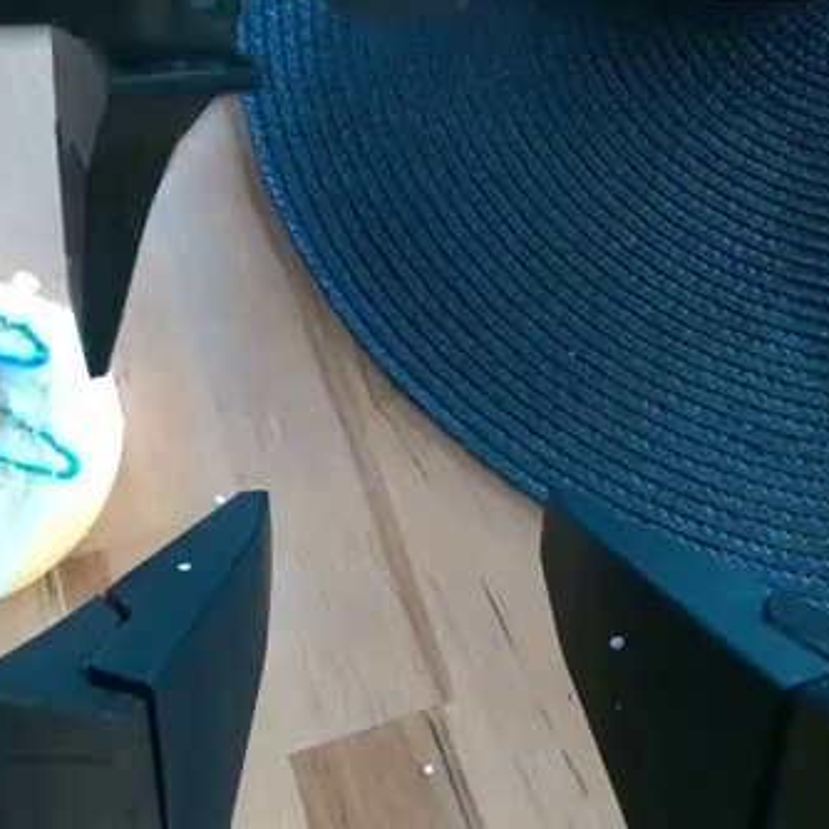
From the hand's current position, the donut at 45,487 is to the left.
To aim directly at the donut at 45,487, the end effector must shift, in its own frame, down.
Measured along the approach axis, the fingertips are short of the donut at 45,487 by 7.5 centimetres.
